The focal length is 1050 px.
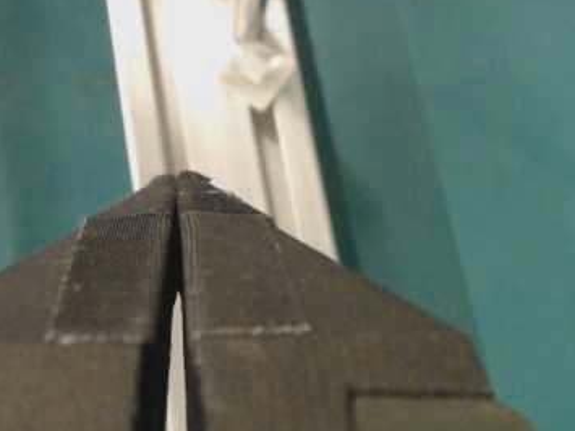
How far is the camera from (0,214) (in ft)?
1.131

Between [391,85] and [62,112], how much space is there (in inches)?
4.50

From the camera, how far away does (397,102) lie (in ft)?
1.202

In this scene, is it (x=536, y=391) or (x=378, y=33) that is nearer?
(x=536, y=391)

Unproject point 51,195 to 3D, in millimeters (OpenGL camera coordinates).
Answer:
(-79, 7, -348)

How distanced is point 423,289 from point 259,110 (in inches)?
3.10

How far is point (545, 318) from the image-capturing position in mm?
347

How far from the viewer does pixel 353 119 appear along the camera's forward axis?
363 mm

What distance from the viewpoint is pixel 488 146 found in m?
0.364

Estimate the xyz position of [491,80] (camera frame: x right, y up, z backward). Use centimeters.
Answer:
(7.1, 4.7, -37.2)

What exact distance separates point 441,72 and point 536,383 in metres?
0.110

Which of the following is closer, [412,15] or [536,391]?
[536,391]

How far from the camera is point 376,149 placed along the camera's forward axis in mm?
360

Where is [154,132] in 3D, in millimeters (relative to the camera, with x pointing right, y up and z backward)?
(-43, 27, -340)

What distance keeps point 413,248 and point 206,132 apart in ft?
0.256

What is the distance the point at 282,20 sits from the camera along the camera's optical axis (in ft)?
1.160

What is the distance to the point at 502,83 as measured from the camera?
0.371 metres

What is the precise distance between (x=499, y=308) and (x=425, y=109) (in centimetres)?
7.2

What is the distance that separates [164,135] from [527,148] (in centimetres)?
12.3

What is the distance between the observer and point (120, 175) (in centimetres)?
35.2
